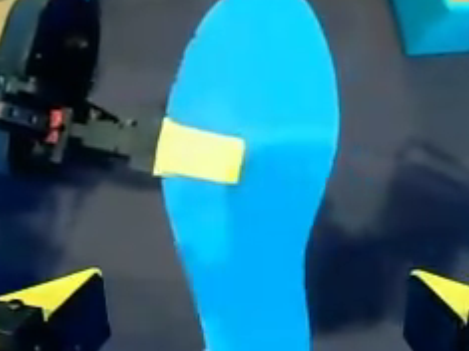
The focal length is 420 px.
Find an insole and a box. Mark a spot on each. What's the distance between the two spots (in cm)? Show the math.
Insole: pixel (258, 72), depth ≈ 21.4 cm
Box: pixel (454, 8), depth ≈ 38.4 cm
Gap in the image plane ≈ 21.9 cm
Depth gap = 38.4 − 21.4 = 17.0 cm
Distance = √(gap in the image plane² + depth gap²) = √(21.9² + 17.0²) = 27.7 cm
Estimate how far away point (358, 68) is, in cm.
51.3
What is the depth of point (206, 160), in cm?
19.6
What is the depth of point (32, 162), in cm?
19.8
